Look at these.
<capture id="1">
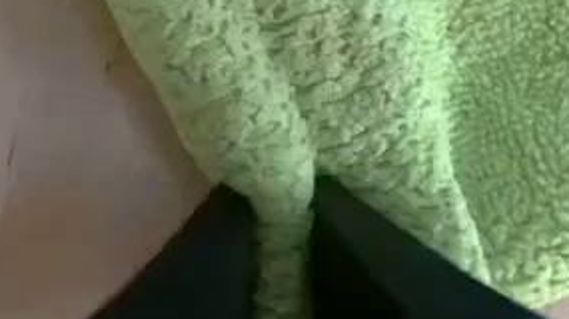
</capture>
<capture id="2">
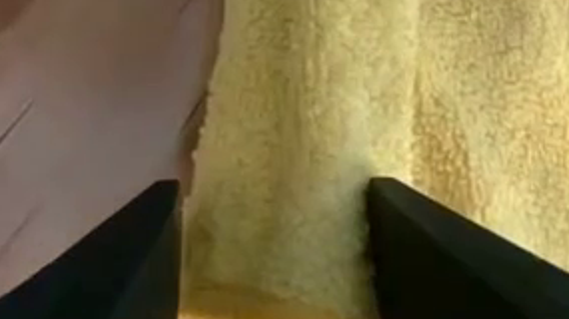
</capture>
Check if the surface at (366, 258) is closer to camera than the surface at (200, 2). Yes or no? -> yes
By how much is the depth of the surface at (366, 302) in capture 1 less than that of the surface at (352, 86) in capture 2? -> 42 mm
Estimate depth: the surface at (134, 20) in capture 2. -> 133 mm
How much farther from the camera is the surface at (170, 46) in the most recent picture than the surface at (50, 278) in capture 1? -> 44 mm
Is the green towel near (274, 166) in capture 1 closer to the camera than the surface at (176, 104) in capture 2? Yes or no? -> yes
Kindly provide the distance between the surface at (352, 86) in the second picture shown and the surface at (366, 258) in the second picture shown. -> 30 mm
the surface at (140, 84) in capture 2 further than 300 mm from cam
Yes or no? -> no
